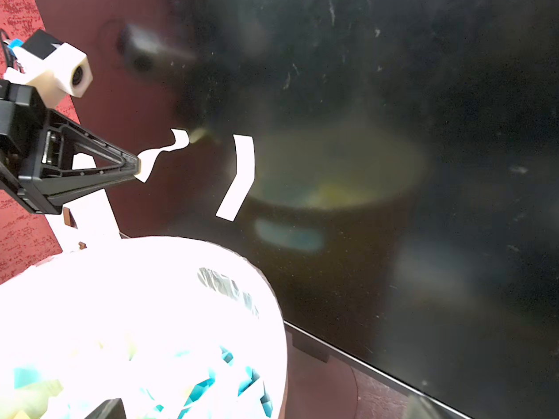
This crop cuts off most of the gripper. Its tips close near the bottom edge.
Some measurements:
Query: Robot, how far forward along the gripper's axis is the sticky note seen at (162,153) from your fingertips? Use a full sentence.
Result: The sticky note seen at (162,153) lies ahead of the gripper tips, along the gripper axis, by 0.280 meters.
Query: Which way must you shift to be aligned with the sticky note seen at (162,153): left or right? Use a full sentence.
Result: Relative to the end effector, the sticky note seen at (162,153) falls on the left.
